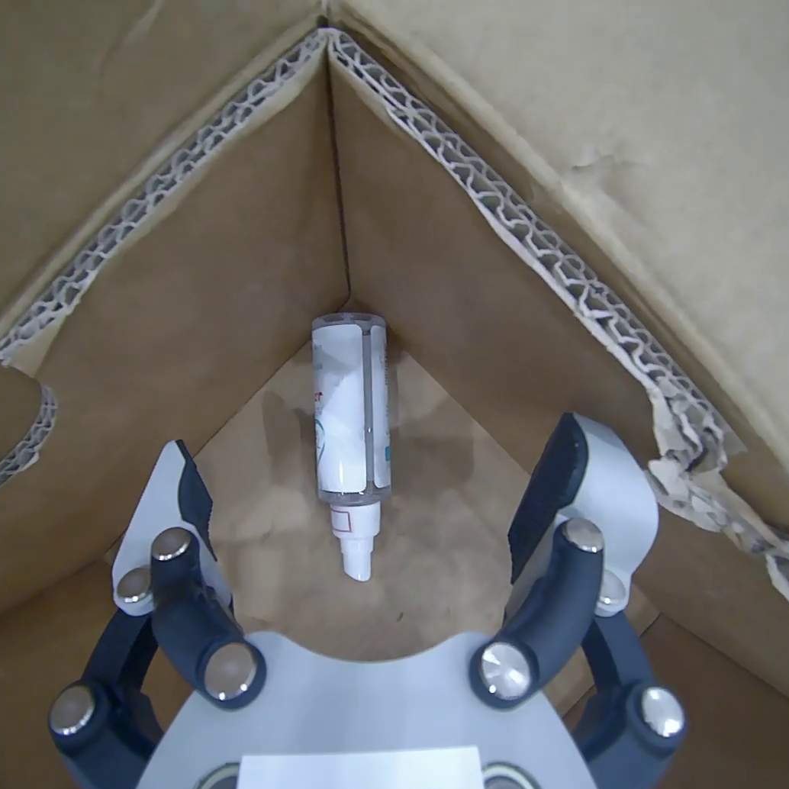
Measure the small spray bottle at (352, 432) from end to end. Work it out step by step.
Actual size ≈ 14.2 cm
Edge pixels: (348, 312), (357, 581)
Size in the image = √((357 − 348)² + (581 − 312)²) = 269 px
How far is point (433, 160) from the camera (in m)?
0.08
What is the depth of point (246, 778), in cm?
4.6
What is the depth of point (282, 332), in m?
0.18
